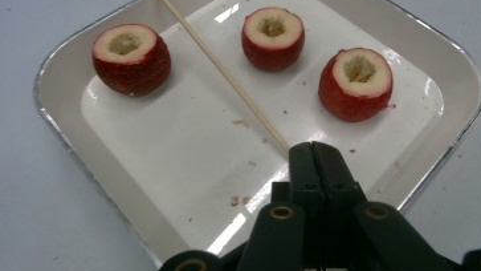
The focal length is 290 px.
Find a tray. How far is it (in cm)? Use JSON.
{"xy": [178, 153], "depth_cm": 12.2}
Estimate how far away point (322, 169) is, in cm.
8.4
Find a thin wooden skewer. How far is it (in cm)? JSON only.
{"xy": [236, 87], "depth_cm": 13.6}
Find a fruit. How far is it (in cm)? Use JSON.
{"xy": [129, 53], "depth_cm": 11.9}
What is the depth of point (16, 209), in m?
0.113
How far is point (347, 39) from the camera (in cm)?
15.0
